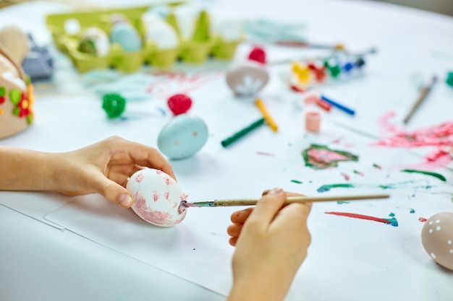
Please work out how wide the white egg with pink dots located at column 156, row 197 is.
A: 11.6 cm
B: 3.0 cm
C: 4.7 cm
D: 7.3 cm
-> C: 4.7 cm
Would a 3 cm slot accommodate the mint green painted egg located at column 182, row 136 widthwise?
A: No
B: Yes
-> A: No
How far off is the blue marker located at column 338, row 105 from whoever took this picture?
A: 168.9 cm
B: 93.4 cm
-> B: 93.4 cm
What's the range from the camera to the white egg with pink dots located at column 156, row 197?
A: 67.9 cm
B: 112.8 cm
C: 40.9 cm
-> A: 67.9 cm
